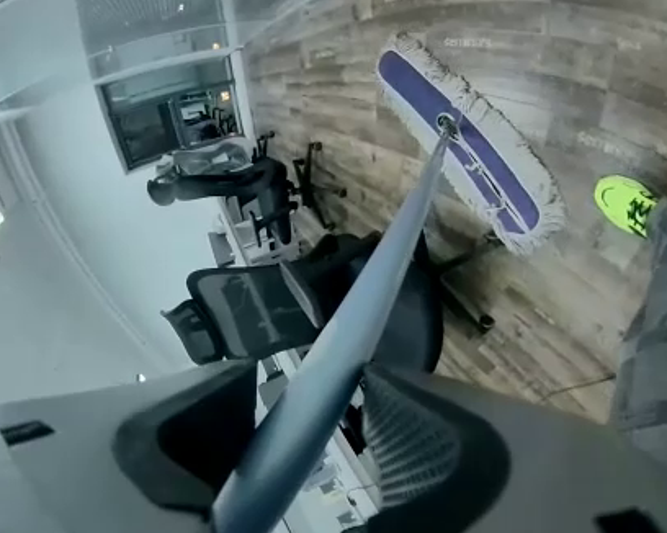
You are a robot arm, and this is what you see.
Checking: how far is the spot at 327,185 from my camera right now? 197.2 centimetres
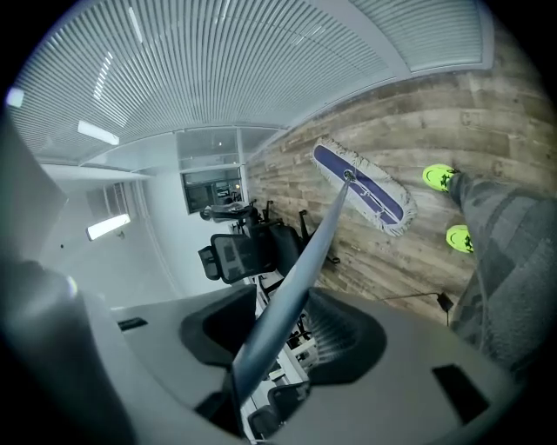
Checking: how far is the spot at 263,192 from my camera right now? 286.4 centimetres
